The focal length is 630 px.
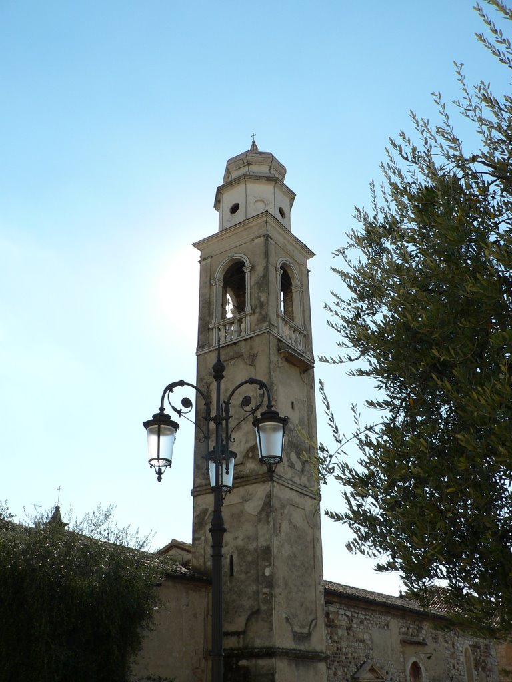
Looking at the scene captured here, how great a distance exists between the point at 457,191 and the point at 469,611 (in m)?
4.28

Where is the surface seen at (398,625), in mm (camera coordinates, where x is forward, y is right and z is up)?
(19250, 4317, -8623)

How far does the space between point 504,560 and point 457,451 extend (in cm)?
103

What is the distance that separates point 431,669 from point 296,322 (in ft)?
39.3

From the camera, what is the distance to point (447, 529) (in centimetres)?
594

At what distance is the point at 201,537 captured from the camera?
15.5 meters

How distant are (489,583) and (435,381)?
77.6 inches

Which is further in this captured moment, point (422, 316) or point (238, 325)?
point (238, 325)

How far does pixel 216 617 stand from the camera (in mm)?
6594

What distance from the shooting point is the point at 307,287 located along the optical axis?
62.9 ft

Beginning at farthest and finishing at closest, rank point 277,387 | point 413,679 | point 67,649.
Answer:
point 413,679 > point 277,387 > point 67,649

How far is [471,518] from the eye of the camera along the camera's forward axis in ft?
19.1

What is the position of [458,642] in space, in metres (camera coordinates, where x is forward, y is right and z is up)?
(22.56, 7.19, -10.72)

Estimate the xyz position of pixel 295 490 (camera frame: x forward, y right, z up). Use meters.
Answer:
(15.66, 0.98, -3.69)

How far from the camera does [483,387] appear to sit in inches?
229

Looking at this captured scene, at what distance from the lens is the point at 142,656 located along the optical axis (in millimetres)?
12336

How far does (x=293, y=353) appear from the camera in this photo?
661 inches

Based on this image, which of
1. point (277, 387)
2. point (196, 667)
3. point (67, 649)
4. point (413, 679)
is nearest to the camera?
point (67, 649)

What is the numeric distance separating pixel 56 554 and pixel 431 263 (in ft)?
26.4

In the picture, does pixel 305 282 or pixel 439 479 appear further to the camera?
pixel 305 282

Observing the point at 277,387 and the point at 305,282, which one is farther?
the point at 305,282

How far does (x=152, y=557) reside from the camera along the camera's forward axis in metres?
12.3

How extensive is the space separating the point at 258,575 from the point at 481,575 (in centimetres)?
906
